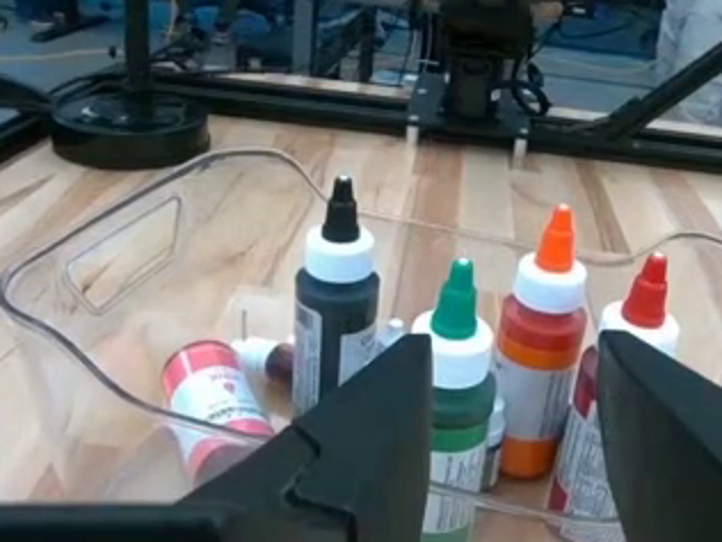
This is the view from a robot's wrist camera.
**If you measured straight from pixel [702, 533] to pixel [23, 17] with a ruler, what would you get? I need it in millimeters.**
4897 millimeters.

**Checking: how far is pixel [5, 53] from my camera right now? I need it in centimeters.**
385.3 centimeters.

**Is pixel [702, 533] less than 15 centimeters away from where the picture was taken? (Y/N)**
Y.

